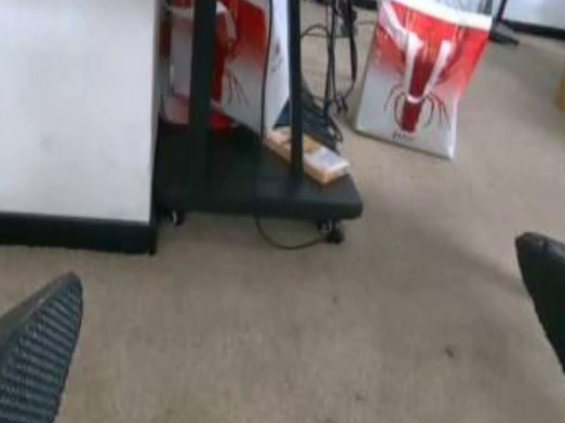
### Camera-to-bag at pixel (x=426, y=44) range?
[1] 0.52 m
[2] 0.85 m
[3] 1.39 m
3

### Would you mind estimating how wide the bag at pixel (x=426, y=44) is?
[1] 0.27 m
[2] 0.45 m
1

